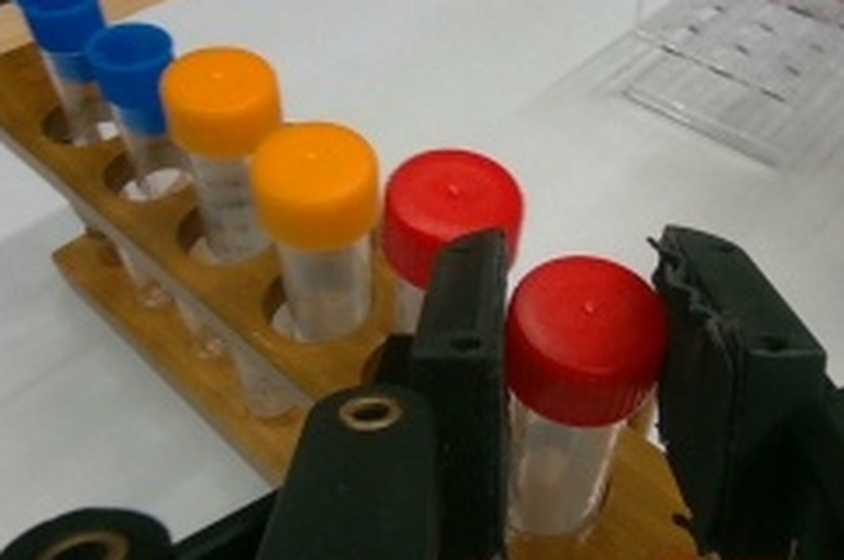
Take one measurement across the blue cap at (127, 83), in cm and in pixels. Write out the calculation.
Real span ≈ 2.0 cm
Endpoints: (127, 26), (127, 124)
Span in pixels = 124 − 26 = 98 px
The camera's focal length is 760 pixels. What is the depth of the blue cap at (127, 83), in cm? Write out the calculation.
Distance from the camera = focal length × real span ÷ span in pixels = 760 × 2.0 ÷ 98 = 15.5 cm
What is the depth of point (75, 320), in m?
0.26
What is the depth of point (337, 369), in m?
0.15
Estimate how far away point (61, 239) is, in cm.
28.2
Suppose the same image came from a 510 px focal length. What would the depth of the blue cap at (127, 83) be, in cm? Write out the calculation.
Distance from the camera = focal length × real span ÷ span in pixels = 510 × 2.0 ÷ 98 = 10.4 cm
